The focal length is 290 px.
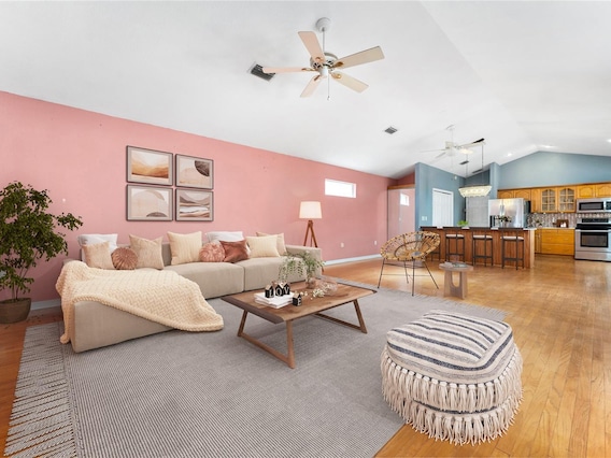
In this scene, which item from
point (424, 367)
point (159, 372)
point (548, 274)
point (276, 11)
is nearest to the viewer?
point (424, 367)

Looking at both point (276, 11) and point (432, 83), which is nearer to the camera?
point (276, 11)

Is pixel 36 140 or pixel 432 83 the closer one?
pixel 36 140

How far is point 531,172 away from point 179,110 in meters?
10.3

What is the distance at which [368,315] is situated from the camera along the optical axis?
3.16 meters

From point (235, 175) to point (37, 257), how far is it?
2899 millimetres

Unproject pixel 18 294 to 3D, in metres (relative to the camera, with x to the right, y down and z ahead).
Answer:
(-3.31, 0.75, 3.50)

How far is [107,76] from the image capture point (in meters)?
3.41

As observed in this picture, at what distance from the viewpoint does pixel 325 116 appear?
493cm

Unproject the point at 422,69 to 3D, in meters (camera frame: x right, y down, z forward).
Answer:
(1.64, -2.24, 3.96)

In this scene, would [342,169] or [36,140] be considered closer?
[36,140]

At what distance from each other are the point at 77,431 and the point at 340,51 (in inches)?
158

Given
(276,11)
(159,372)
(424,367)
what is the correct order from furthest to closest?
(276,11)
(159,372)
(424,367)

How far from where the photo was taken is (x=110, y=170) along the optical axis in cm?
409

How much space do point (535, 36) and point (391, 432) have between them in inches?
152

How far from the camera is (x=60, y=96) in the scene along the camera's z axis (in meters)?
3.62

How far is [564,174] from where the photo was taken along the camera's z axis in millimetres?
8329

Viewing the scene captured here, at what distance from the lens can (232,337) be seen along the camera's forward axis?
8.76 ft

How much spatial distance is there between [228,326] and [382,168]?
618 centimetres

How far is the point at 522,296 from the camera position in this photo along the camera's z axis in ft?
12.8

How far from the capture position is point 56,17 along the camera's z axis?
2.67 m

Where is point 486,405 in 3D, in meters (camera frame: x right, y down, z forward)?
(0.88, 0.85, 1.35)

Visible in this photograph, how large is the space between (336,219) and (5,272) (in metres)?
5.64
